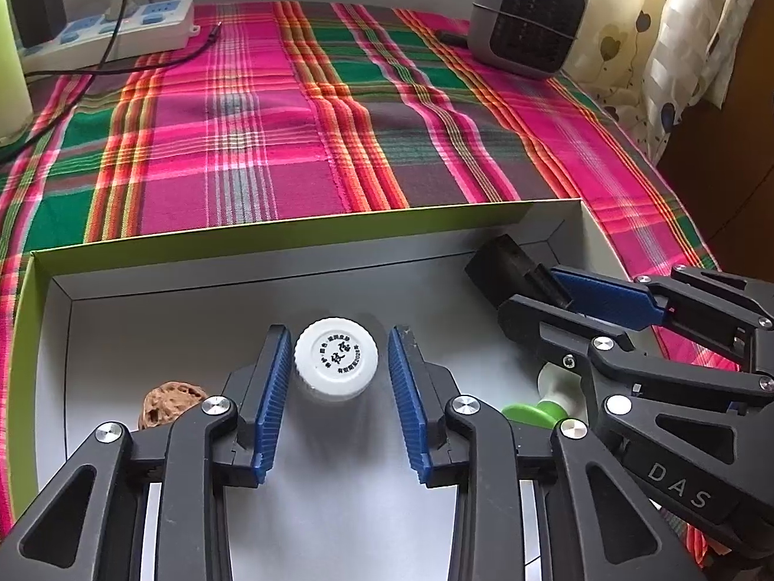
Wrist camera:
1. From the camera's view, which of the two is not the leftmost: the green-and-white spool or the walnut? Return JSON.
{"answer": "the green-and-white spool"}
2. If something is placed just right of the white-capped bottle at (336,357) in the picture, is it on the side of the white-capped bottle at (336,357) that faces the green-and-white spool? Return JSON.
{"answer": "yes"}
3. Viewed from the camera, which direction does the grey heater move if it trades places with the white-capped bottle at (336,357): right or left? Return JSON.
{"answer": "left"}
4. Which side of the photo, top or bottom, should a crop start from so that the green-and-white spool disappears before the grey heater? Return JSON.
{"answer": "bottom"}
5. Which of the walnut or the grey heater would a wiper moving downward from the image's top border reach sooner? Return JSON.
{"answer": "the grey heater"}
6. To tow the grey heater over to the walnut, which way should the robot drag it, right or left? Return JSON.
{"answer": "left"}
